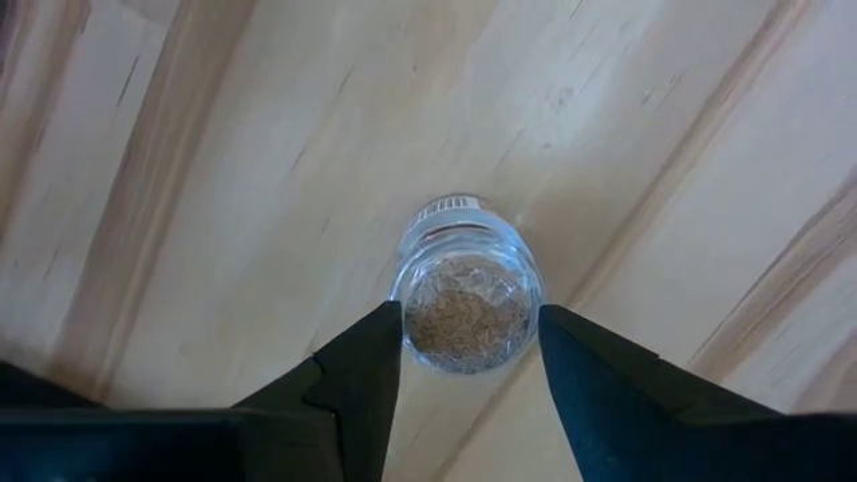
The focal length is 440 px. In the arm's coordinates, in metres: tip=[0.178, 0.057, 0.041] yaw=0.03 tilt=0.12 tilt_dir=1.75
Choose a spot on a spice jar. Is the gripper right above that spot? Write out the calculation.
Spice jar: pixel (469, 289)
Where the gripper would land: (472, 320)
Gap right in the picture ≈ -0.002 m
Gap up in the picture ≈ 0.011 m
Picture right, in the arm's axes = (cos(yaw), sin(yaw)) = (cos(0.03), sin(0.03)) = (1.000, 0.030)
Picture up, in the arm's axes = (-sin(yaw), cos(yaw)) = (-0.030, 1.000)
Move = gap right × picture right + gap up × picture up = -0.002 × (1.000, 0.030) + 0.011 × (-0.030, 1.000) = (-0.002, 0.011) m
Target = tip + move = (0.178, 0.057) + (-0.002, 0.011) = (0.176, 0.068) m
Distance to move = √((-0.002)² + 0.011²) = 0.011 m
Lined up (within 0.02 m)? 0.011 < 0.02, so yes
